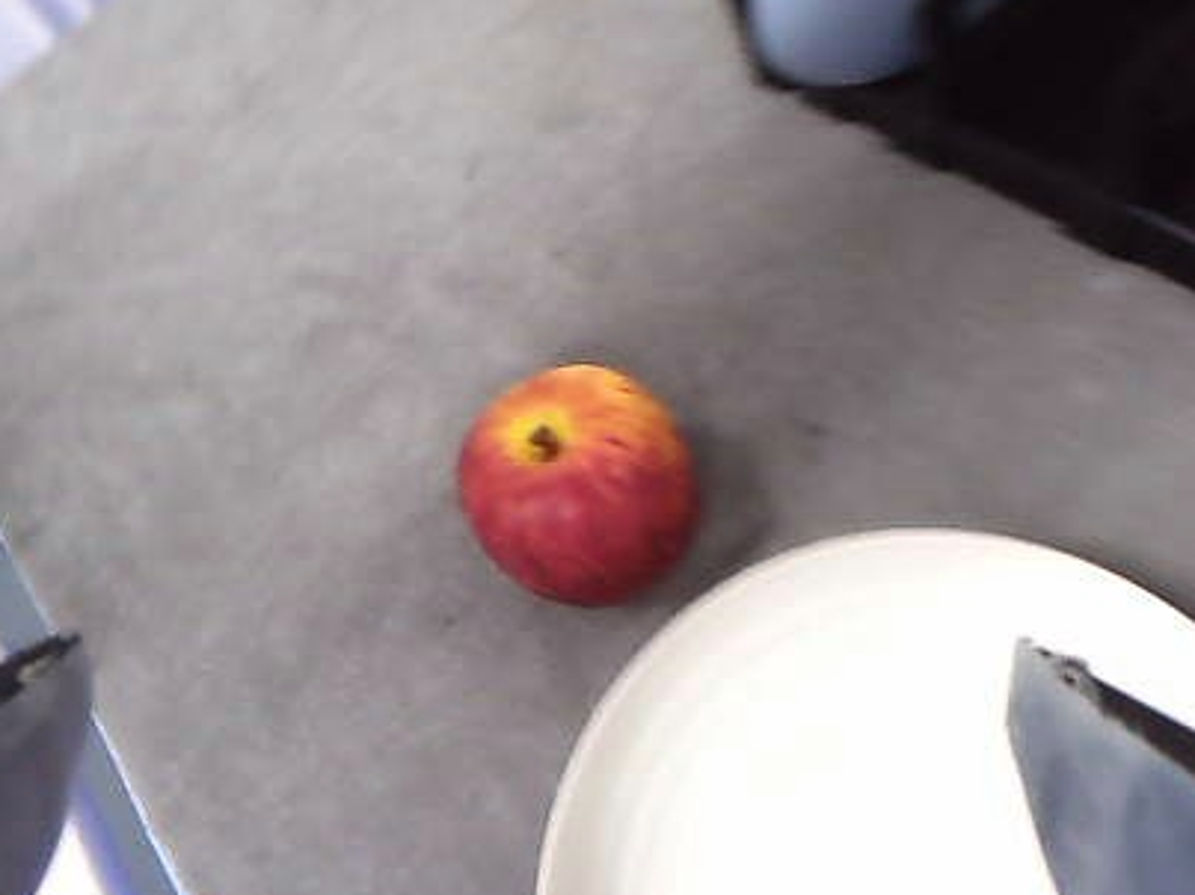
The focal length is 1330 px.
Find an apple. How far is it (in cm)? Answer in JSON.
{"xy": [573, 460], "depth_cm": 39.7}
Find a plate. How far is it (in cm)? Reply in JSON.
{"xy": [790, 875], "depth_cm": 36.7}
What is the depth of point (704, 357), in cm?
48.0
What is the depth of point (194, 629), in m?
0.50
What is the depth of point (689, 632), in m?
0.40
